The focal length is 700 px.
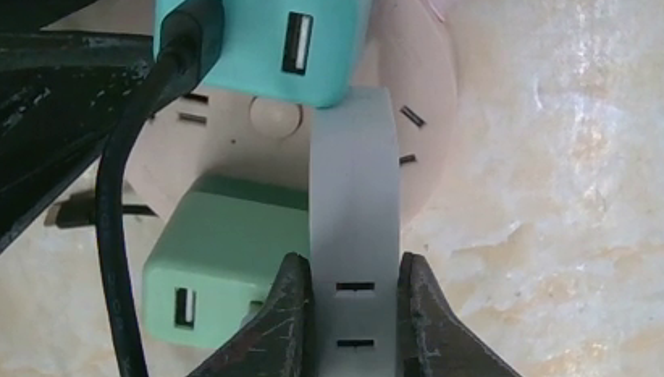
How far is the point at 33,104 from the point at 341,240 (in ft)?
0.255

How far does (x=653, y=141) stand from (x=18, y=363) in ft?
0.837

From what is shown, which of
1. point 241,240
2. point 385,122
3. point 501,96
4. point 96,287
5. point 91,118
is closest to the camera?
point 385,122

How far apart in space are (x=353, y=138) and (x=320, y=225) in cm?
1.7

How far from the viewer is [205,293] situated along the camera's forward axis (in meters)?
0.181

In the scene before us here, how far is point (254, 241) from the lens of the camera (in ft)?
0.626

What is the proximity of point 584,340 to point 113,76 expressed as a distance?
0.617ft

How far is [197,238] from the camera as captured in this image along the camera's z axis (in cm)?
18.8

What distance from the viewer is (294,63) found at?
144 mm

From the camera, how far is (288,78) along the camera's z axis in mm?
145

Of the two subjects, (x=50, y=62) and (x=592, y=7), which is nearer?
(x=50, y=62)

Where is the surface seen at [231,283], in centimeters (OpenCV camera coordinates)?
(-2.5, 2.4, 18.1)

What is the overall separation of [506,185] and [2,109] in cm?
14.9

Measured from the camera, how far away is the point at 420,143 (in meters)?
0.202

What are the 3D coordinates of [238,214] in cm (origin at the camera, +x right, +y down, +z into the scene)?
(-2.5, 0.7, 19.7)

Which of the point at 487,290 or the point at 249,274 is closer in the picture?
the point at 249,274

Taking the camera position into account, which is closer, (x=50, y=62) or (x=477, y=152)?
(x=50, y=62)

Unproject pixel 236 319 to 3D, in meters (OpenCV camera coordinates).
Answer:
(-0.024, 0.033, 0.183)

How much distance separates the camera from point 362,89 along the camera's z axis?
149 mm

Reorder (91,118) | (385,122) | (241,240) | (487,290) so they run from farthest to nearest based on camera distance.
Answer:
(487,290) > (241,240) > (91,118) > (385,122)

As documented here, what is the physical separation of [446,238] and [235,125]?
0.284 feet

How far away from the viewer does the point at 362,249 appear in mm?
126

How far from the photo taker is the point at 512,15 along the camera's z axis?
0.202 metres
